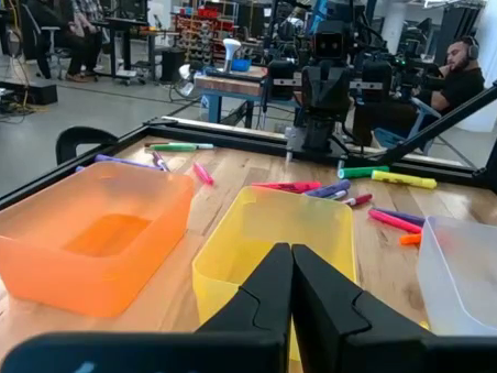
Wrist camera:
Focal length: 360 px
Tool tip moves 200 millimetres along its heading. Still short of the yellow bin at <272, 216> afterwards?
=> Yes
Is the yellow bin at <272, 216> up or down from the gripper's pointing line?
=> Down
